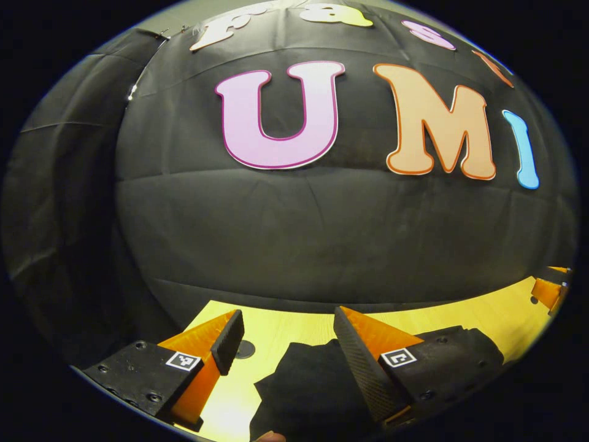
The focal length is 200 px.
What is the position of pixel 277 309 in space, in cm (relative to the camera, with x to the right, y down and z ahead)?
(-4.1, 25.4, 44.2)

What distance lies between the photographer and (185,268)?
452mm

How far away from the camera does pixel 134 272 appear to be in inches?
19.07

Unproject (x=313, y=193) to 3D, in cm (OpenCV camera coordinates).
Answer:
(3.6, -5.9, 36.4)

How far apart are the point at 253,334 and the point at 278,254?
0.657 ft

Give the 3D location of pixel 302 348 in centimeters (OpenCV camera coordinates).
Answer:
(1.7, 25.1, 27.0)

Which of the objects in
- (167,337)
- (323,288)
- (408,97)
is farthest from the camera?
(167,337)

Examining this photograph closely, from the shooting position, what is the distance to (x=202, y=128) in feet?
1.221

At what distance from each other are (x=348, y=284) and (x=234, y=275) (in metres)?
0.273

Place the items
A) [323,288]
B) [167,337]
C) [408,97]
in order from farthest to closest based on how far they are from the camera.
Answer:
[167,337]
[323,288]
[408,97]

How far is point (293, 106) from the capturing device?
32.5cm

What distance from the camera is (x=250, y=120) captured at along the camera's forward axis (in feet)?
1.145

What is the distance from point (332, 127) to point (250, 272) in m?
0.395

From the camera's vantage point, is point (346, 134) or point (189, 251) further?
point (189, 251)

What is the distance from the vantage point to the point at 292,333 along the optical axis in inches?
12.41

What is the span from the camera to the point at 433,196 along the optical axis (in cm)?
32.8

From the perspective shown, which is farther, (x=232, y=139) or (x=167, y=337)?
(x=167, y=337)

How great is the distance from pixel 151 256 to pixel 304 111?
59.7cm

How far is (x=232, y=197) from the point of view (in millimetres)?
389

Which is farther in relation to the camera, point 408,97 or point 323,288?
point 323,288

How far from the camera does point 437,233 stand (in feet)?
1.122

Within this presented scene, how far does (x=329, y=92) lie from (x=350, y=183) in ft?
0.699

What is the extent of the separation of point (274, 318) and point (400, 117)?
52.8 cm
